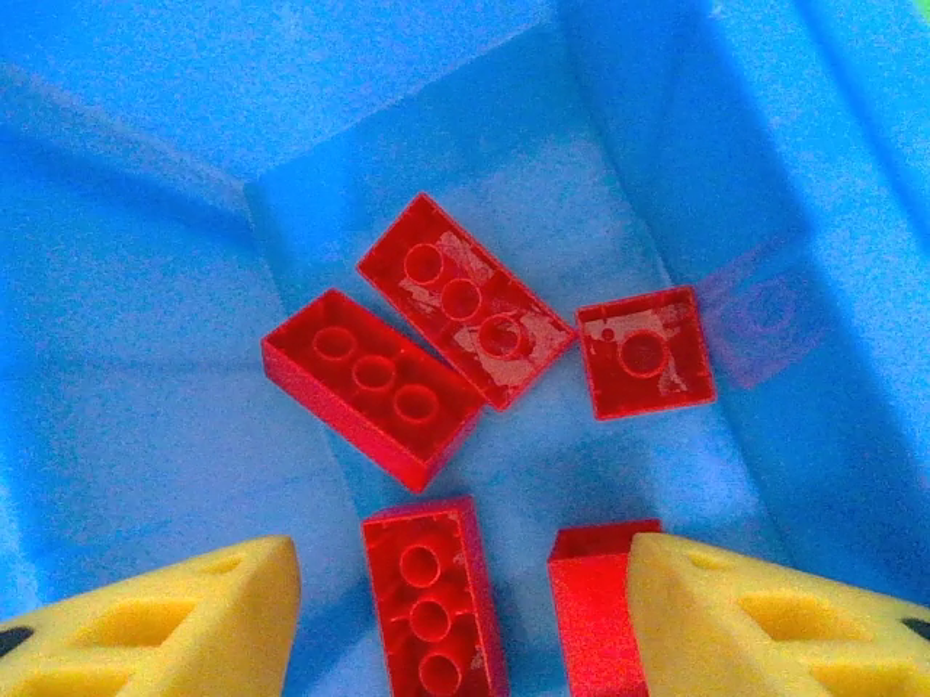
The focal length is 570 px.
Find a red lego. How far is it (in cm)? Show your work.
Position in the image: (467, 304)
Edge pixels: (387, 233), (540, 374)
Apparent span = sqrt((540 - 387)**2 + (374 - 233)**2) = 208 px
Real span ~ 6.3 cm
Distance = focal length * real span / apparent span = 570 * 6.3 / 208 = 17.3 cm
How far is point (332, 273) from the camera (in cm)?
20.5
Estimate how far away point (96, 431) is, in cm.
12.0
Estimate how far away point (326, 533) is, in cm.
17.8
